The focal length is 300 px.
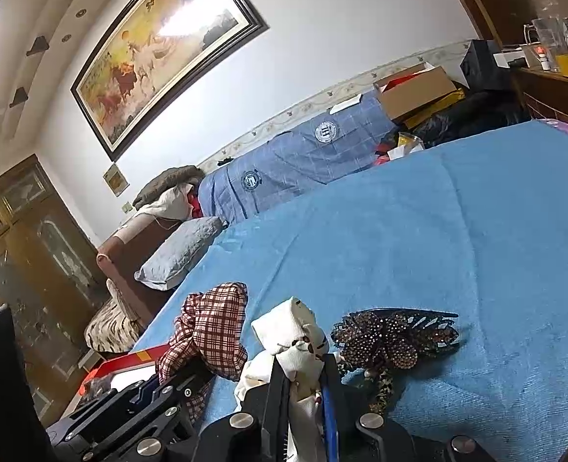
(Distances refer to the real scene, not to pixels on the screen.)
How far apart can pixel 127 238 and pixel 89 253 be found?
2.163 m

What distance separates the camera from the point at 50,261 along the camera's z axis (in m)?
2.792

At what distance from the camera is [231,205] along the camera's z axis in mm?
1997

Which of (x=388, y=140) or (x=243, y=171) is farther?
(x=243, y=171)

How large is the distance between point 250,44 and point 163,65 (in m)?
0.735

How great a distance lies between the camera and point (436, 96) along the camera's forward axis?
41.72 inches

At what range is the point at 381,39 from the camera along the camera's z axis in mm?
1435

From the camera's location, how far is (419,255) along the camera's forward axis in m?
0.302

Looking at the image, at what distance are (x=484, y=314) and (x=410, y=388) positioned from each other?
0.286 ft

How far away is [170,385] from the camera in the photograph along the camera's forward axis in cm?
14.7

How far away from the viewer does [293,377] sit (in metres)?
0.097

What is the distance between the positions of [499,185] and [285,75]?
1.727 m

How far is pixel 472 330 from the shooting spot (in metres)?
0.188

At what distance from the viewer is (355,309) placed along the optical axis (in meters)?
0.287

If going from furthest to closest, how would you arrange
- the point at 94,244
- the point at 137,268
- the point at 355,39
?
the point at 94,244, the point at 137,268, the point at 355,39

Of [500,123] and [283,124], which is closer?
[500,123]

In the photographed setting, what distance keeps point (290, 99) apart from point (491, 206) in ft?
5.752

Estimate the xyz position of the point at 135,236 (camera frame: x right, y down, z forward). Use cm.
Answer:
(-98.2, 0.3, 180.6)

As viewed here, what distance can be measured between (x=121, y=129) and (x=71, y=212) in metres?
1.693

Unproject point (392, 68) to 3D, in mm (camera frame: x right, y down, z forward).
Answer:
(606, -986, 1493)

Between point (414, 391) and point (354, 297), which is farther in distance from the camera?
point (354, 297)

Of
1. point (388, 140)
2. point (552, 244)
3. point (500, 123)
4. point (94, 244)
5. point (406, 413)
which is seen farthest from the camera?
point (94, 244)

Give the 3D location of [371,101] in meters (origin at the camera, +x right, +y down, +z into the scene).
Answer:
(0.457, -0.719, 1.477)
